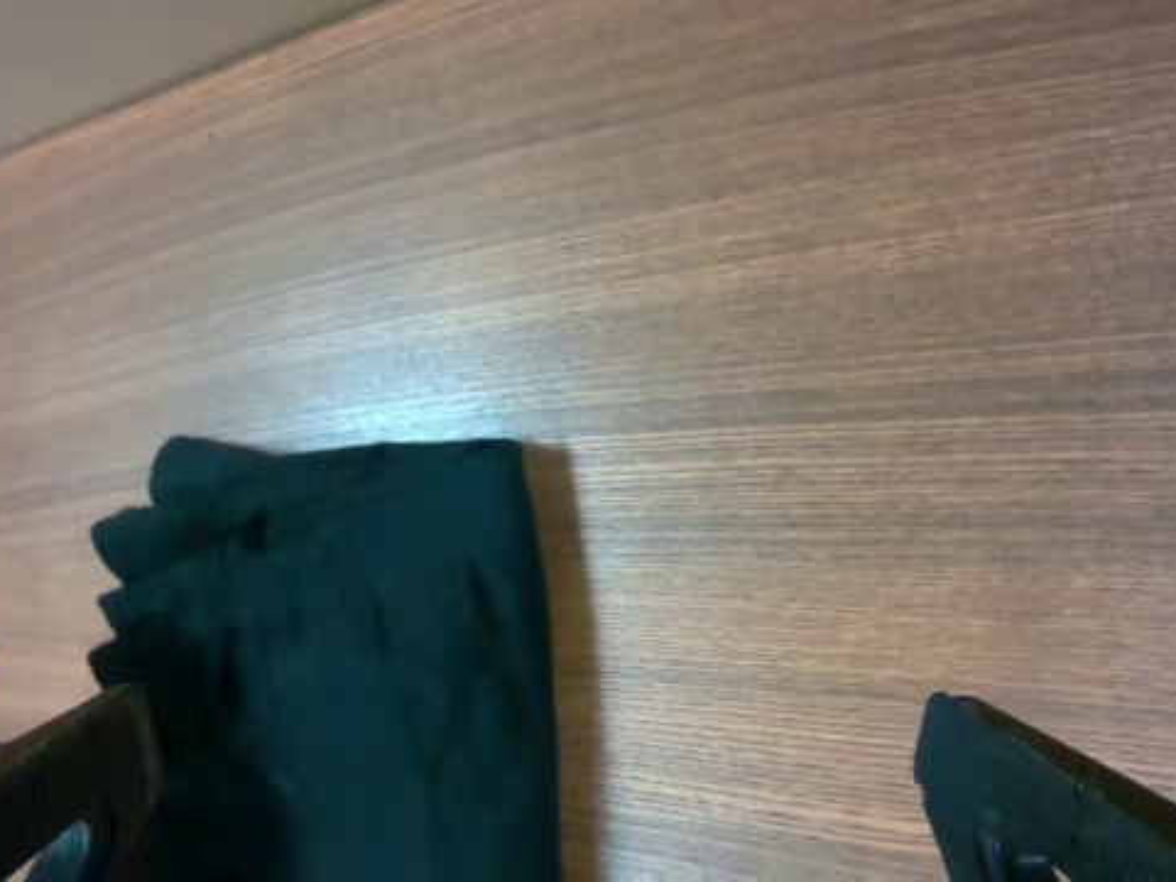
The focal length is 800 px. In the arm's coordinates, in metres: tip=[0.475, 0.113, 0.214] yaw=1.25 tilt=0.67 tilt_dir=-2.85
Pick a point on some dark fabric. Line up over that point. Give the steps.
Dark fabric: at (324, 611)
Where the gripper would land: (802, 588)
Gap right in the image ≈ -0.224 m
Gap up in the image ≈ -0.020 m
Image right, in the arm's axes = (cos(yaw), sin(yaw)) = (cos(1.25), sin(1.25)) = (0.315, 0.949)
Image up, in the arm's axes = (-sin(yaw), cos(yaw)) = (-0.949, 0.315)
Move = gap right * image right + gap up * image up = -0.224 * (0.315, 0.949) + (-0.020) * (-0.949, 0.315) = (-0.052, -0.219) m
New position = tip + move = (0.475, 0.113) + (-0.052, -0.219) = (0.423, -0.106) m
Distance to move = sqrt((-0.052)^2 + (-0.219)^2) = 0.225 m
Lined up before moving (within 0.02 m)? 0.225 >= 0.02, so no
